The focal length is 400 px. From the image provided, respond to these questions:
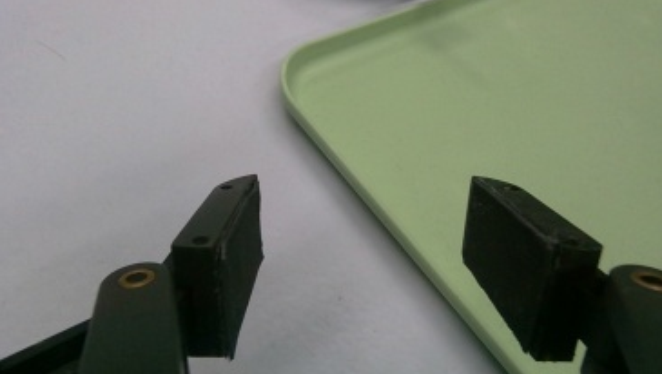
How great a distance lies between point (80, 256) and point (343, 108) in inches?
5.32

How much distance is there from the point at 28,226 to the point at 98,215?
0.03 meters

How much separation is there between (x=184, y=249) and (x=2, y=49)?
0.20 meters

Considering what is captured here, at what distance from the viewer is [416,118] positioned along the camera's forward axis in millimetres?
212

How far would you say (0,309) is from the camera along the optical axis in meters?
0.13

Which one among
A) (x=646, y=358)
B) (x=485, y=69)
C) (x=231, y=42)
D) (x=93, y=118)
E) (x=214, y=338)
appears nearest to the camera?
(x=646, y=358)

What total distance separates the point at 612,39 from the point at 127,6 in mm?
335

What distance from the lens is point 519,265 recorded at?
0.08 metres

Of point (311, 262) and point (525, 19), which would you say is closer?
point (311, 262)

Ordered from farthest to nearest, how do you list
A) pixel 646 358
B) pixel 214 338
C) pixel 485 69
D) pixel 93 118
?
pixel 485 69 → pixel 93 118 → pixel 214 338 → pixel 646 358

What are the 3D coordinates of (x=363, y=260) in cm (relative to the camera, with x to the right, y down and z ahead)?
(1.4, 3.1, 16.7)

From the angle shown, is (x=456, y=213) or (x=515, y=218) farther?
(x=456, y=213)

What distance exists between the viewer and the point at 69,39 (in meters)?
0.20

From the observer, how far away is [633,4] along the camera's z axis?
336 mm

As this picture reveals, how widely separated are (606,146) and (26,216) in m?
0.29

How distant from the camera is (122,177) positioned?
0.17m

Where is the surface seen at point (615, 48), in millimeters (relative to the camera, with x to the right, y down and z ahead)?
(209, -102, 294)

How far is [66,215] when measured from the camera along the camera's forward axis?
6.05 inches

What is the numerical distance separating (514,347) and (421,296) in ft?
0.13

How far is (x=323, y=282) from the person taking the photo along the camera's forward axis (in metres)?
0.16

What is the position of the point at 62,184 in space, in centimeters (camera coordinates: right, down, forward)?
(-11.1, -0.1, 16.0)

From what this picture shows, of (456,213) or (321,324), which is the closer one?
(321,324)

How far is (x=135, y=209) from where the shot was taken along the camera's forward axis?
16.0 centimetres
